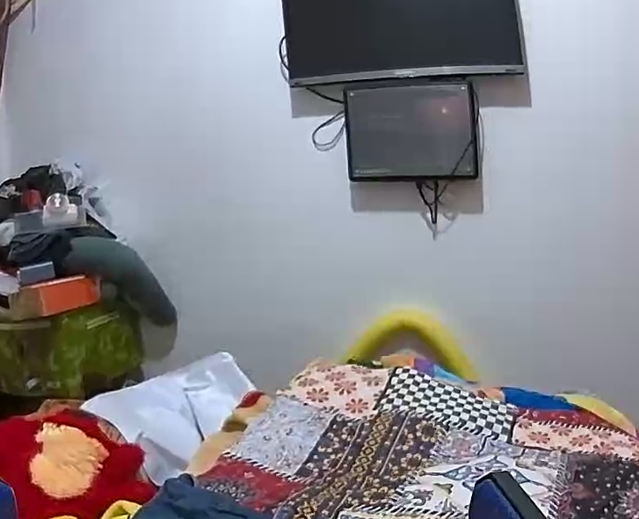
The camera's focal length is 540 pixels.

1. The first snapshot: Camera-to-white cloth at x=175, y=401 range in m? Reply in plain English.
Somewhere near 1.13 meters.
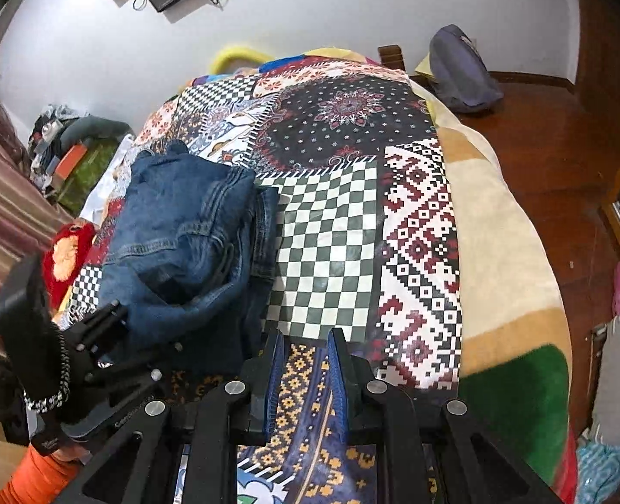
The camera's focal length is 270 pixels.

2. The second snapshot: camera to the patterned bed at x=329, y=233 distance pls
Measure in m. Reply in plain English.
0.26 meters or so.
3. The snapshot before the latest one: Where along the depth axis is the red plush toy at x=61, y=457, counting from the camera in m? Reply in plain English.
0.73 meters.
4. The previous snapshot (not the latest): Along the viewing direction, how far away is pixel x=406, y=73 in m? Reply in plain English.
Around 1.57 meters.
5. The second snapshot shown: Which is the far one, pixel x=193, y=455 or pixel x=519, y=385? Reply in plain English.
Probably pixel x=519, y=385.
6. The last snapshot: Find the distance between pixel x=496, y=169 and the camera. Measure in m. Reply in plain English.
0.23 meters from the camera.
